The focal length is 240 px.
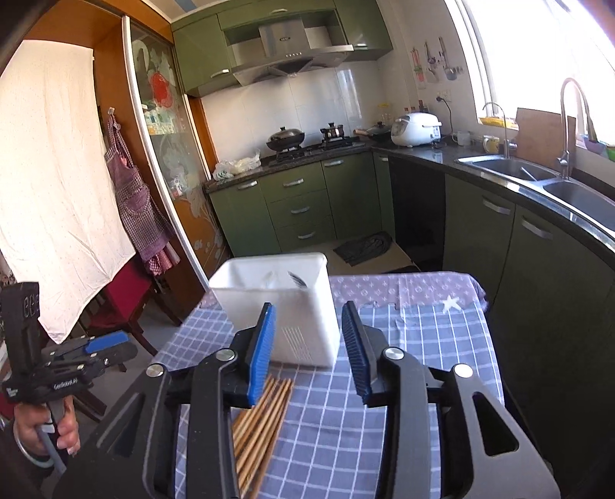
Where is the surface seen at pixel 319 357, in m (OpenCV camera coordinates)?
(0.018, 0.140, 0.297)

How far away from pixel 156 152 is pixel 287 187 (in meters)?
0.960

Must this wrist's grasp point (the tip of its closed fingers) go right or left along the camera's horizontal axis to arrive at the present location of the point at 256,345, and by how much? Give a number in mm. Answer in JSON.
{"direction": "left", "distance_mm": 21}

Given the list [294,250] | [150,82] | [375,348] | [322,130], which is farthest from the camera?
[294,250]

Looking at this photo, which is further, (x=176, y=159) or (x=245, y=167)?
(x=245, y=167)

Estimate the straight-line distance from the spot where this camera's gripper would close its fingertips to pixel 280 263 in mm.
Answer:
172

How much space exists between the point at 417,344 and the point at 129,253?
1367 mm

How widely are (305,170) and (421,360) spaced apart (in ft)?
5.131

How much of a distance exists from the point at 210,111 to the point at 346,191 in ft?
4.818

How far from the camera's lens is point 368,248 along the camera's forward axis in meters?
1.860

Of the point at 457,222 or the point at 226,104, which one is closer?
the point at 457,222

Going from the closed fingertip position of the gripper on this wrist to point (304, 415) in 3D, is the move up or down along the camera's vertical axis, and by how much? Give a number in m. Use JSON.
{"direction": "down", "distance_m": 0.171}

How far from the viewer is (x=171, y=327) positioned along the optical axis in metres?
1.556

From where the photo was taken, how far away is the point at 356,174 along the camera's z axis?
1691mm

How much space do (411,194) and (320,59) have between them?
134.0 centimetres

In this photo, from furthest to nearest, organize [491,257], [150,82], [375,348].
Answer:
1. [150,82]
2. [491,257]
3. [375,348]

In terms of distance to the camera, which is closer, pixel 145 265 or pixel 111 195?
pixel 111 195

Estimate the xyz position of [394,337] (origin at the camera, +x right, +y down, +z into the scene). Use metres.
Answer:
(0.134, 0.127, 0.323)

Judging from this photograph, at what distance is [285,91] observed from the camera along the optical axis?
178.4cm

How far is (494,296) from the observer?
26.41 inches

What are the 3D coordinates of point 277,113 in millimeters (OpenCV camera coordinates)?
(-257, -1272, 1879)

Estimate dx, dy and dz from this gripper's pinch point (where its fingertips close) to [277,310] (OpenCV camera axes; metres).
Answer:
(-0.032, 0.027, 0.128)

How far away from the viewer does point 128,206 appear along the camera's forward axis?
100.8 cm

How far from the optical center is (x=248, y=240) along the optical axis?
6.197ft

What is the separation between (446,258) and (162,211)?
4.931 ft

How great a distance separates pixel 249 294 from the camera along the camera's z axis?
255 mm

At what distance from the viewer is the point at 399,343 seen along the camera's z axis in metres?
0.310
